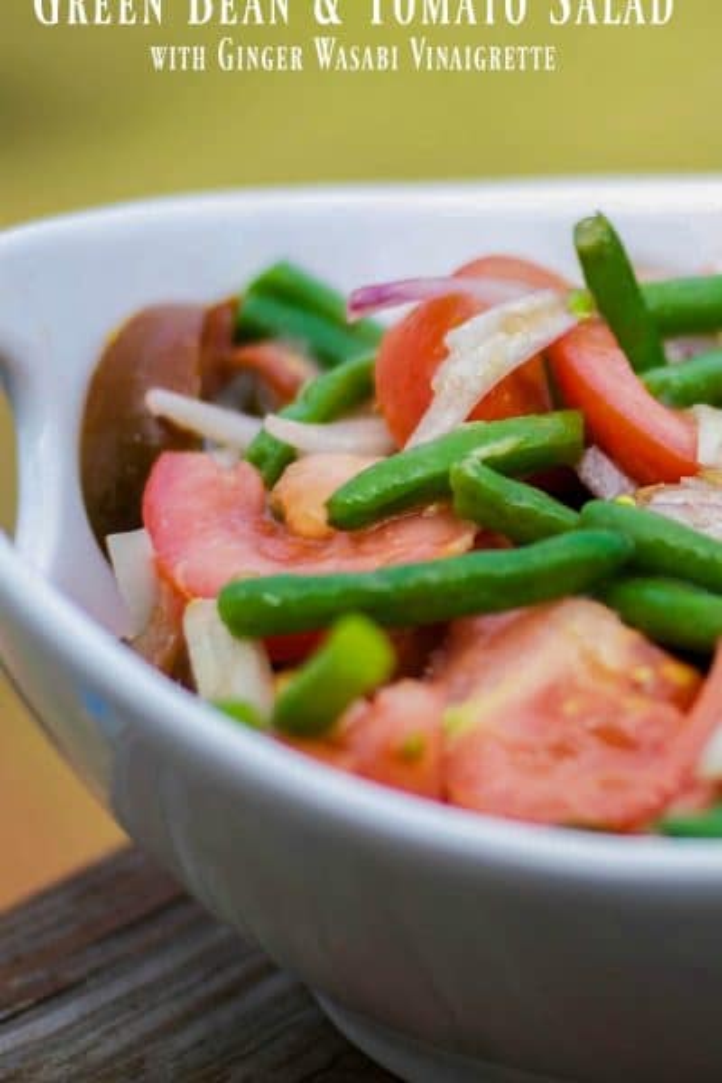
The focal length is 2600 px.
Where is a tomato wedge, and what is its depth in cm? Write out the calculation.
Location: (255, 544)
Edges: (143, 518), (464, 551)
Size in pixels = sqrt((464 - 143)^2 + (551 - 518)^2) = 323 px
Actual size: about 4.9 cm
Depth = focal length * actual size / size in pixels = 2600 * 4.9 / 323 = 39.4 cm
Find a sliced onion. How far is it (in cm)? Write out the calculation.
Location: (434, 291)
Edges: (349, 298), (529, 286)
Size in pixels = sqrt((529 - 349)^2 + (298 - 286)^2) = 180 px
Actual size: about 3.0 cm
Depth = focal length * actual size / size in pixels = 2600 * 3.0 / 180 = 43.3 cm
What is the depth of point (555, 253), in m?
0.502
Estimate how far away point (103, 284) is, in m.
0.466
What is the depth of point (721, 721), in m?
0.331
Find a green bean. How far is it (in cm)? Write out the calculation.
Location: (428, 585)
Edges: (222, 614), (630, 553)
Size in pixels = sqrt((630 - 222)^2 + (614 - 553)^2) = 413 px
Actual size: about 5.5 cm
Depth = focal length * actual size / size in pixels = 2600 * 5.5 / 413 = 34.6 cm
